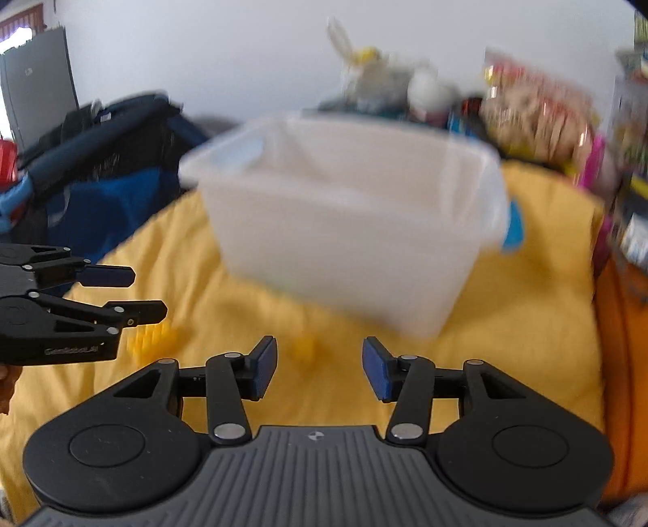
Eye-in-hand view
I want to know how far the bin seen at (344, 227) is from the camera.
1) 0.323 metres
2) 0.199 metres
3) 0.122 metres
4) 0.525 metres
2

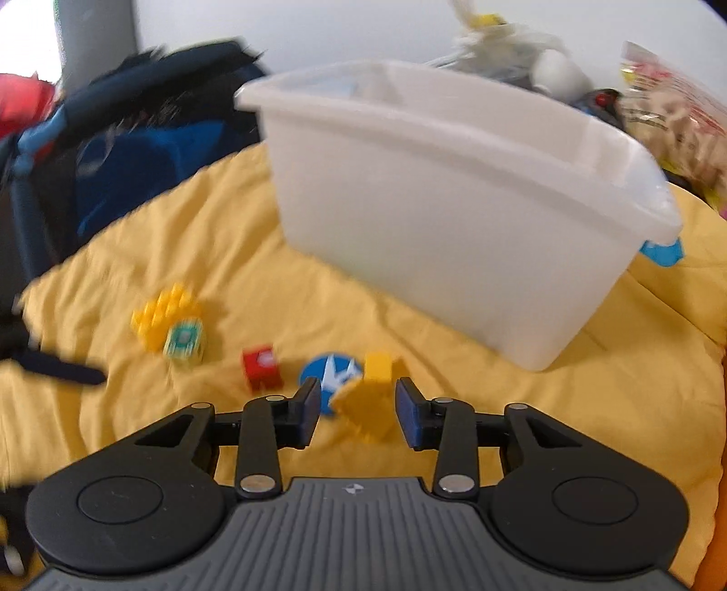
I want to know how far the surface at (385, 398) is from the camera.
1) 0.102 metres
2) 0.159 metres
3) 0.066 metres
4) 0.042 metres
2

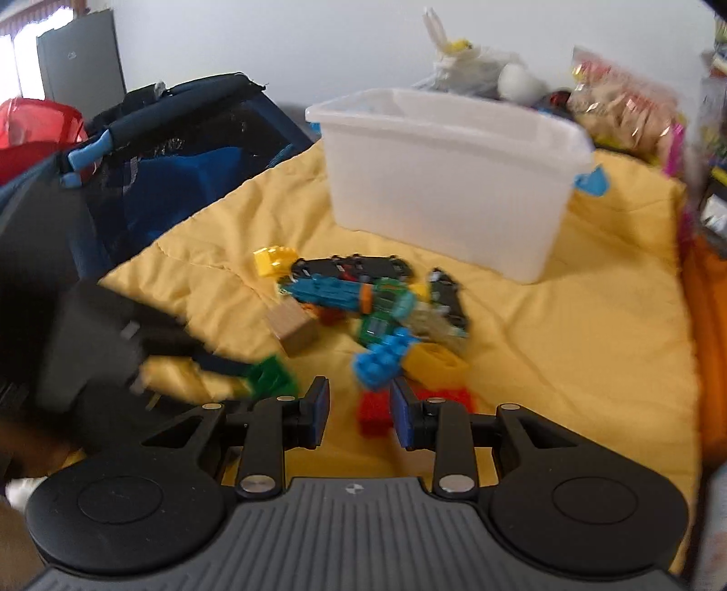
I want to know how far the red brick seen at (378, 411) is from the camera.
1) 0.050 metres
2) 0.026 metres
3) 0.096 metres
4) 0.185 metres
4

